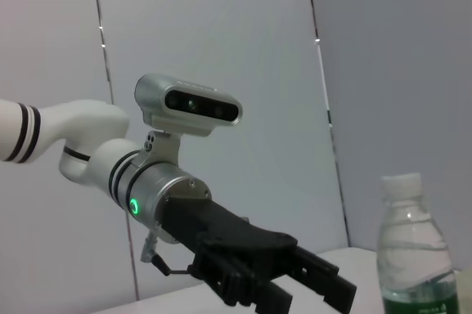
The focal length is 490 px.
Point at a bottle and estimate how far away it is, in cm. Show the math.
Position in the image: (417, 260)
Edge pixels: (377, 250), (445, 242)
Size in pixels = sqrt((445 - 377)^2 + (250 - 242)^2) = 68 px
Real size: about 5.3 cm
Distance = focal length * real size / size in pixels = 490 * 5.3 / 68 = 38.2 cm
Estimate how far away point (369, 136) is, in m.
0.846
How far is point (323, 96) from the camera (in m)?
0.952
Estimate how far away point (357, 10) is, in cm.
83.3
